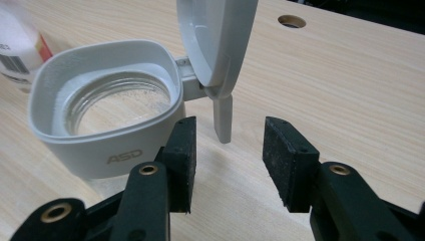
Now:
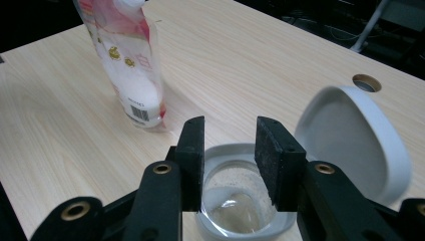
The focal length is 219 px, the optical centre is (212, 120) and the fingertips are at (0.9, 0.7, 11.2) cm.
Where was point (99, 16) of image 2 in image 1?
out of view
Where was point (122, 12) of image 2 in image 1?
out of view
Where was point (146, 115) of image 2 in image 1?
[22, 65]
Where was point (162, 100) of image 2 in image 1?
[39, 41]
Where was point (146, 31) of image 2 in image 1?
out of view
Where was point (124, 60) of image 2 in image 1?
out of view
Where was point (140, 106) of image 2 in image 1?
[5, 50]
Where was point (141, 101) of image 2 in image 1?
[4, 42]
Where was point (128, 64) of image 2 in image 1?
out of view
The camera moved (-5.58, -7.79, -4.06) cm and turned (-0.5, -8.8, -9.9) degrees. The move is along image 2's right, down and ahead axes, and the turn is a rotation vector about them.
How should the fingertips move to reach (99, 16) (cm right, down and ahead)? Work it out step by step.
Match in image 1: out of view, so can't triangulate
Depth by eye ≈ 19.7 cm
Right of the camera = (x − centre x) × depth / focal length = (99 − 212) × 19.7 / 219 = -10.2 cm
Down from the camera = (y − centre y) × depth / focal length = (16 − 120) × 19.7 / 219 = -9.4 cm
From the fingertips = (right, down, depth) − fingertips = (-10.2, -9.4, 19.7) − (0.9, 0.7, 11.2) = (-11.1, -10.1, 8.5) cm
Is that point where the fingertips would close? no
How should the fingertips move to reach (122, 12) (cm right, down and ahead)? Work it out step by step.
Match in image 1: out of view, so can't triangulate
Depth by eye ≈ 19.1 cm
Right of the camera = (x − centre x) × depth / focal length = (122 − 212) × 19.1 / 219 = -7.8 cm
Down from the camera = (y − centre y) × depth / focal length = (12 − 120) × 19.1 / 219 = -9.4 cm
From the fingertips = (right, down, depth) − fingertips = (-7.8, -9.4, 19.1) − (0.9, 0.7, 11.2) = (-8.7, -10.1, 7.9) cm
Is that point where the fingertips would close? no
